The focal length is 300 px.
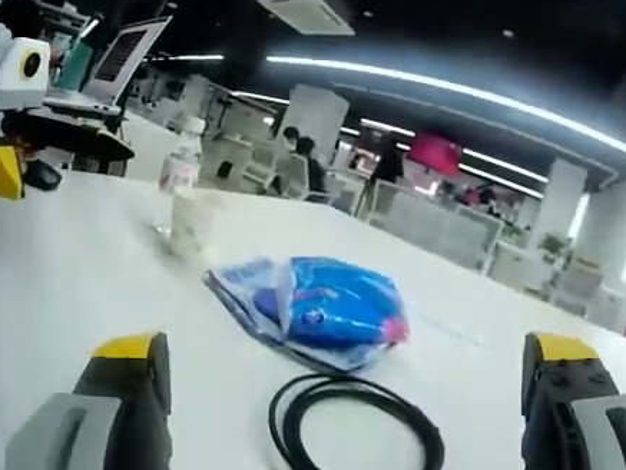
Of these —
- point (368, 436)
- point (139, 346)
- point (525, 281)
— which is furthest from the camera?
point (525, 281)

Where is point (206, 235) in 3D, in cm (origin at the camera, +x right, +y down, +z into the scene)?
(-14.4, 0.3, 39.4)

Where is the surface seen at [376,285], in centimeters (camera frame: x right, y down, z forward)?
(6.9, 5.7, 32.7)

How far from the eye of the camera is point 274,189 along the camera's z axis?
131.03 inches

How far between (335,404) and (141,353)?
0.197 metres

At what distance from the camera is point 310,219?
903mm

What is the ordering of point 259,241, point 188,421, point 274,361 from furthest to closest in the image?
point 259,241 > point 274,361 > point 188,421

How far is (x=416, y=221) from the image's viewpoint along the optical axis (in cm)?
134.5

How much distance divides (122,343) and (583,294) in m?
3.284

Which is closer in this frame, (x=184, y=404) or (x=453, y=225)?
(x=184, y=404)

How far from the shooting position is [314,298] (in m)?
0.297

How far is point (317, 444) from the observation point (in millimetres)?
186

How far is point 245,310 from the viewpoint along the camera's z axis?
1.049 ft

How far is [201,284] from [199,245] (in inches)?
2.44

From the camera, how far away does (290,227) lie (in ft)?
2.450

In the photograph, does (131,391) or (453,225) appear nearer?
(131,391)

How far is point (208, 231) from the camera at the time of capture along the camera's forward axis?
1.286ft

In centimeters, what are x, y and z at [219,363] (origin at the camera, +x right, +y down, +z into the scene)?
(-8.3, 11.4, 24.1)

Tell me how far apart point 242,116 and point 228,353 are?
16.172 feet

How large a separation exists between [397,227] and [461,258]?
339 mm

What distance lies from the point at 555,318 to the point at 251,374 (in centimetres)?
89.0

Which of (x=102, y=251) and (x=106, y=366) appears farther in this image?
(x=102, y=251)

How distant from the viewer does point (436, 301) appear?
570 millimetres
